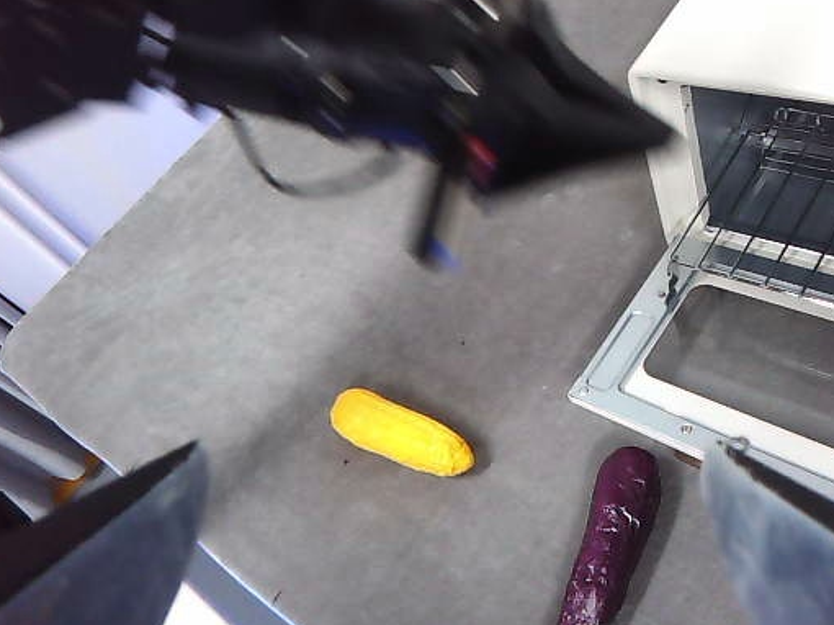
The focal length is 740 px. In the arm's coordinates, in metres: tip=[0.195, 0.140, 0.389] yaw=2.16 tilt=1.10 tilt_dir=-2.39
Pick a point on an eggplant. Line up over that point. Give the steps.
Eggplant: pixel (627, 490)
Going straight down, the gripper lands: below the image
Gap right in the image ~ 0.011 m
Gap up in the image ~ 0.154 m
Image right, in the arm's axes = (cos(yaw), sin(yaw)) = (cos(2.16), sin(2.16)) = (-0.556, 0.831)
Image up, in the arm's axes = (-sin(yaw), cos(yaw)) = (-0.831, -0.556)
Move = gap right * image right + gap up * image up = 0.011 * (-0.556, 0.831) + 0.154 * (-0.831, -0.556) = (-0.134, -0.076) m
Goal = tip + move = (0.195, 0.140) + (-0.134, -0.076) = (0.061, 0.064) m
Length of the move = sqrt((-0.134)**2 + (-0.076)**2) = 0.154 m
Lined up already (within 0.02 m)? 0.154 >= 0.02, so no
